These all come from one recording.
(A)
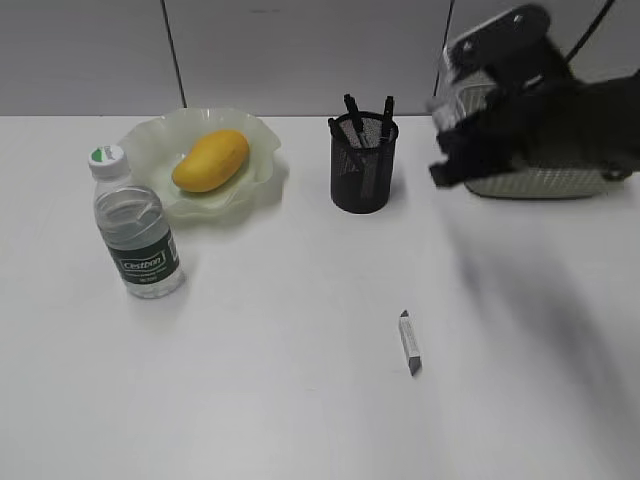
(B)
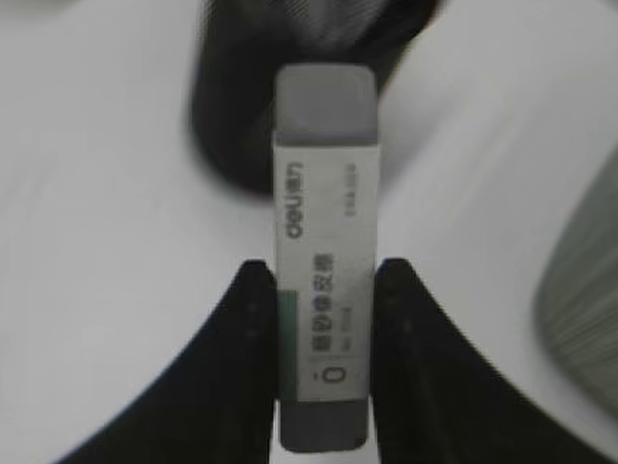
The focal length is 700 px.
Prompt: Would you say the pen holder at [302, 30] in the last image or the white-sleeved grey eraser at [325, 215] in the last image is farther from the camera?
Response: the pen holder

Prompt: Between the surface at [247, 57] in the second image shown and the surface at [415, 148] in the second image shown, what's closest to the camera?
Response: the surface at [247, 57] in the second image shown

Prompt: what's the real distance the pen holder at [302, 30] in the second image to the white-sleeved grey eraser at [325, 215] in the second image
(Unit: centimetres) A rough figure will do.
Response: 14 centimetres

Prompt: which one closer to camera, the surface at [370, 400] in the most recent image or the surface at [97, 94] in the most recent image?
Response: the surface at [370, 400] in the most recent image

